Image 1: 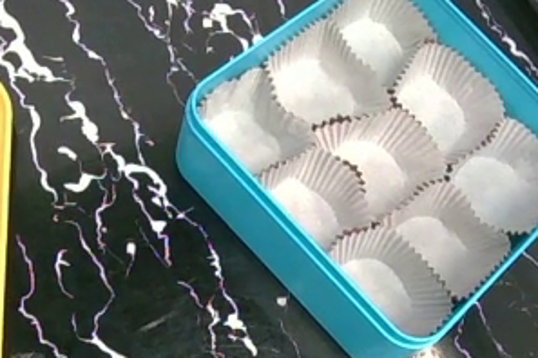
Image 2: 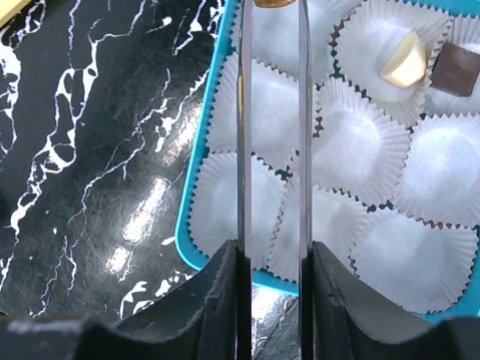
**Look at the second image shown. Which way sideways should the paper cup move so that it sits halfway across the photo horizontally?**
left

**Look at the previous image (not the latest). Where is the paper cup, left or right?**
right

